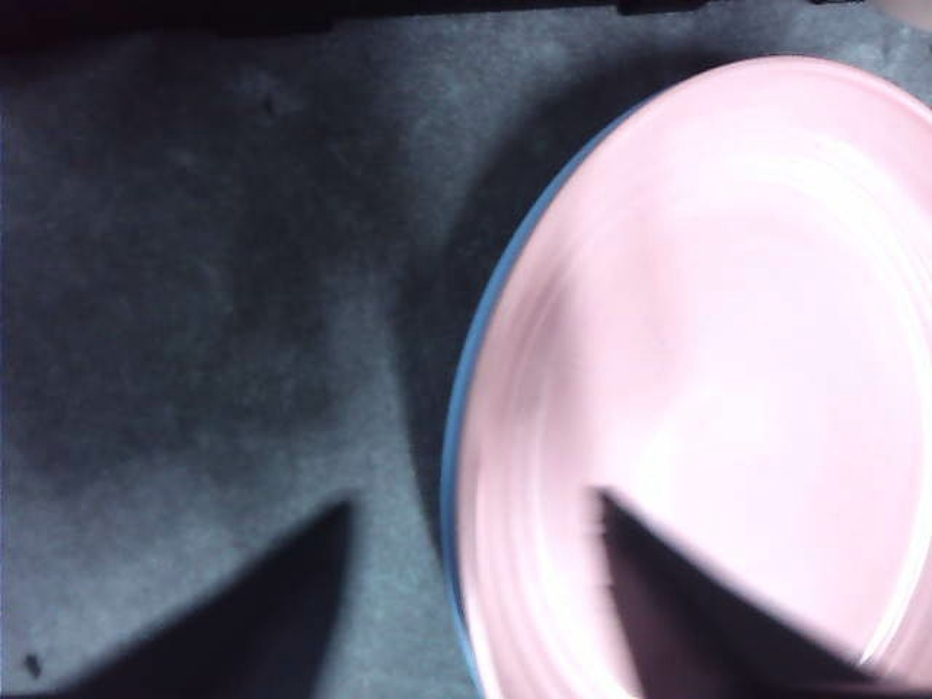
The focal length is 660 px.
The pink plate at (x=728, y=366) closer than 6.6 inches to the fingertips? True or false? True.
